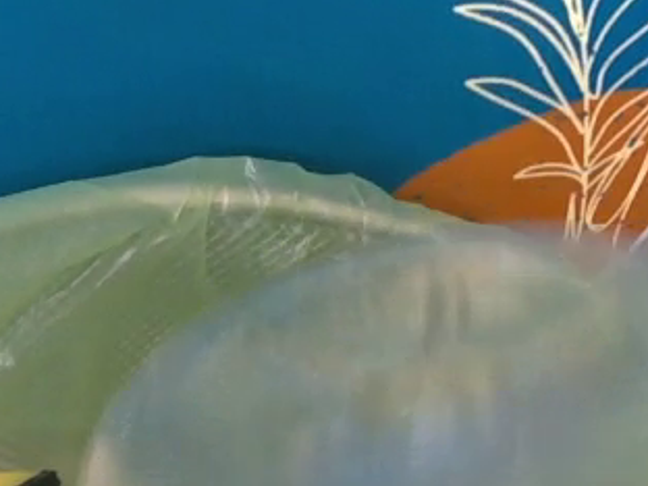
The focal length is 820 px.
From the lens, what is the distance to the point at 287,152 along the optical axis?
0.726 feet

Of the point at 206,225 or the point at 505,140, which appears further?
the point at 505,140

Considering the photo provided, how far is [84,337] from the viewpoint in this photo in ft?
0.642

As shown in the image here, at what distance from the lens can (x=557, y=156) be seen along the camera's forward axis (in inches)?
9.56

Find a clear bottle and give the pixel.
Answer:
[430, 412]

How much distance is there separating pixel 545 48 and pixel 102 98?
11.2 cm

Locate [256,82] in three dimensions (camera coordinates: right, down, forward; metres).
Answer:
(-0.016, -0.039, 0.202)

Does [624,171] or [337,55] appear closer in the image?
[337,55]

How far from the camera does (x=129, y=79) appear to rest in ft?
0.642

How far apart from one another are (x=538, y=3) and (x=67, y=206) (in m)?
0.121

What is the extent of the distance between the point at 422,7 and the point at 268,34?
0.122 feet

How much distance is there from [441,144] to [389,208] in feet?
0.113

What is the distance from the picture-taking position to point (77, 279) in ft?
0.597

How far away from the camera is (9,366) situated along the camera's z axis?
0.186 meters

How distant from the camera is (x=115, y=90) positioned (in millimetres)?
197

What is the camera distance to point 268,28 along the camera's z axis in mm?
192

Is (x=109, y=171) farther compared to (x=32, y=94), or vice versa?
(x=109, y=171)

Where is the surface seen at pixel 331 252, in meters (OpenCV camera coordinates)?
(0.002, 0.002, 0.206)
